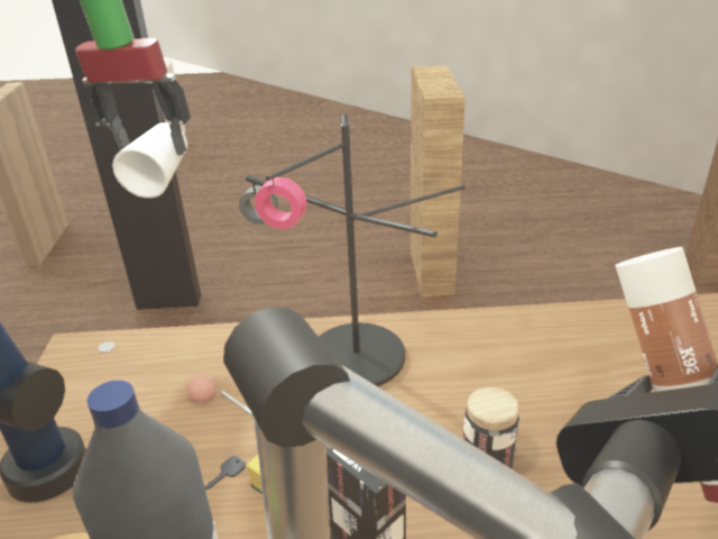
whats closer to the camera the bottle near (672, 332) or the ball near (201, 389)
The bottle.
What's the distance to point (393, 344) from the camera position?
37.1 inches.
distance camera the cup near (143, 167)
34.2 inches.
